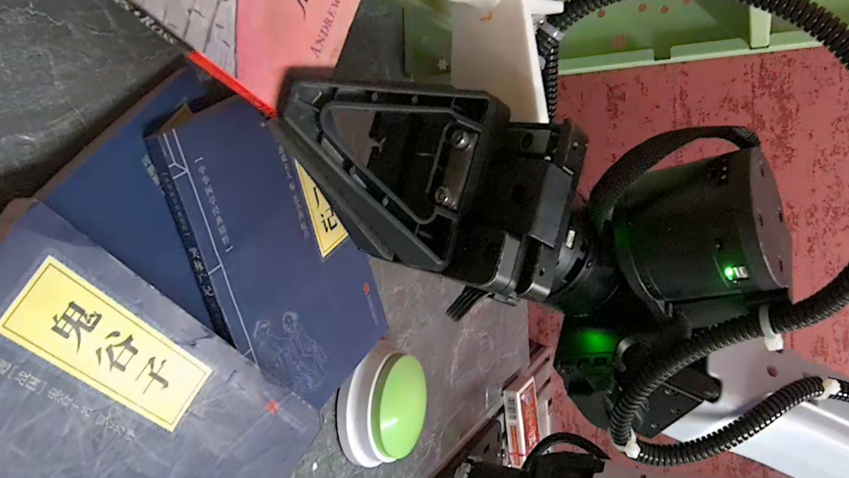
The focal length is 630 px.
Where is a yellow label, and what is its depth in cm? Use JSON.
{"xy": [61, 317], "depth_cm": 24.2}
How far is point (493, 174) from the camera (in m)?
0.240
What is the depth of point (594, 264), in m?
0.291
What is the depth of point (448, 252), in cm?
22.8
